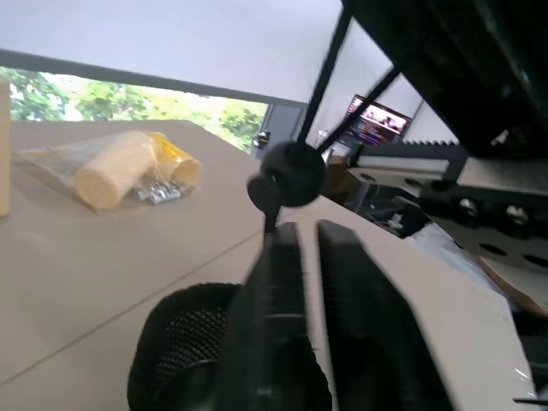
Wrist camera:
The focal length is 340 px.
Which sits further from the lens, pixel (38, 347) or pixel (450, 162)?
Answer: pixel (38, 347)
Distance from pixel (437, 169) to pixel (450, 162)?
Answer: 0.4 cm
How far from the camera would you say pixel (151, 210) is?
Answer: 41.9 cm
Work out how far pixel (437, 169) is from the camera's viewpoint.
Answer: 9.4 cm
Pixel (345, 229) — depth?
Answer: 9.1 cm
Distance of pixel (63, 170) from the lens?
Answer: 36.5 cm
